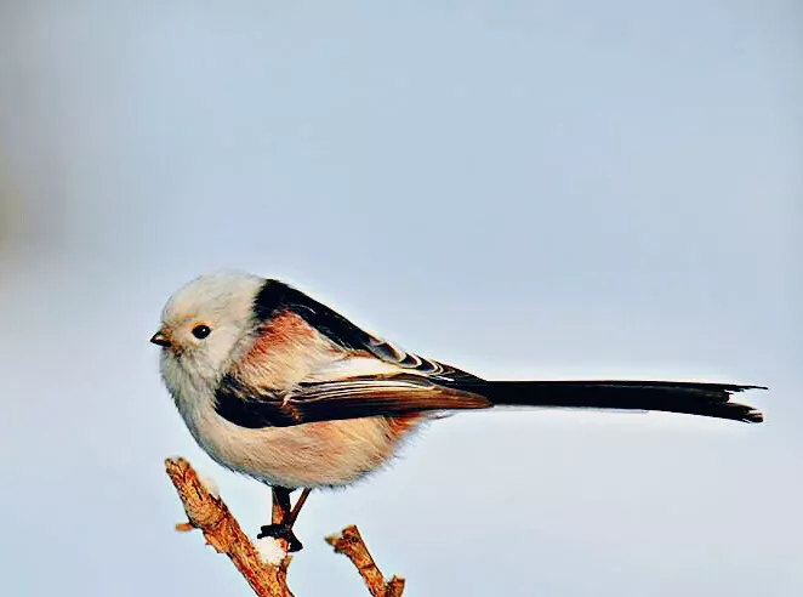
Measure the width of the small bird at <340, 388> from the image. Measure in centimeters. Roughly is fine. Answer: roughly 5 cm
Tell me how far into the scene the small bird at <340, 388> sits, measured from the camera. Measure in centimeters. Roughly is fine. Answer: It's roughly 40 cm from the lens.
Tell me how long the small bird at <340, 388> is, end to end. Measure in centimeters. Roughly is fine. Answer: Estimated 14 cm.
